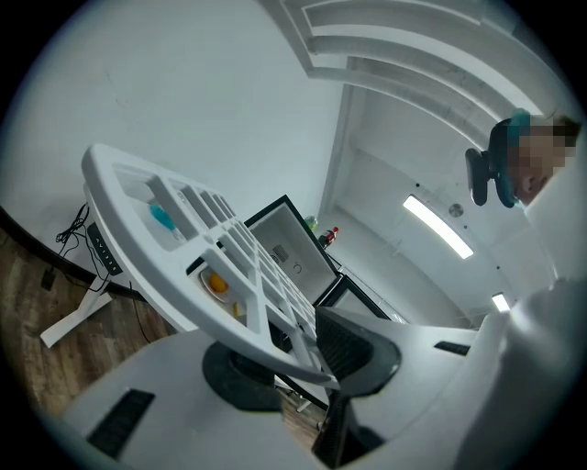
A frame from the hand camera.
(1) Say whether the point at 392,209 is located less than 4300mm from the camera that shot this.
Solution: yes
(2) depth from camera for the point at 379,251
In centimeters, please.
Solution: approx. 251.7cm
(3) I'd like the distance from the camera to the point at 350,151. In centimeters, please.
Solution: approx. 196.8cm
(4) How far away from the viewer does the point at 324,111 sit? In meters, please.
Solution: approx. 1.077m
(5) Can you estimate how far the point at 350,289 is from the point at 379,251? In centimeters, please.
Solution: approx. 250.0cm
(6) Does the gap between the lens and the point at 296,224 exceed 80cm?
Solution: no
